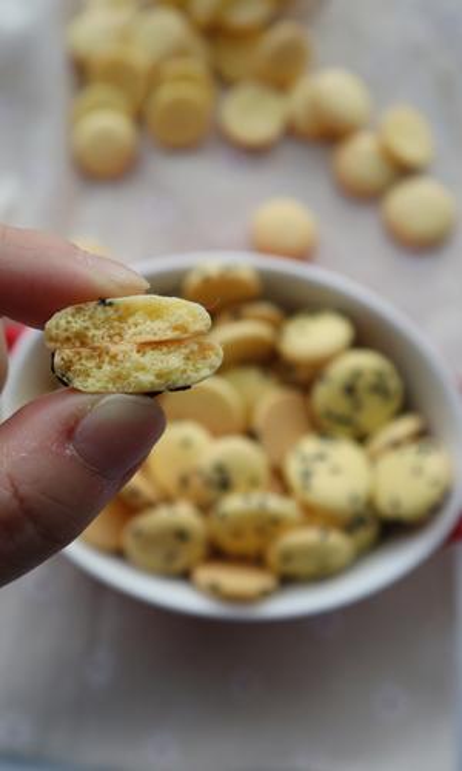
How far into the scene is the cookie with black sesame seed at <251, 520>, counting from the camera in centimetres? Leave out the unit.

41.2

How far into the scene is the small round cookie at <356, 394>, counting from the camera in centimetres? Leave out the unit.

43.0

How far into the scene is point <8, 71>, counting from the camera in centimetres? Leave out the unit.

49.1

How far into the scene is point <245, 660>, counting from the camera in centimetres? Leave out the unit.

44.2

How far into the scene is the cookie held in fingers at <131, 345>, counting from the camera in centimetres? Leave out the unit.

30.8

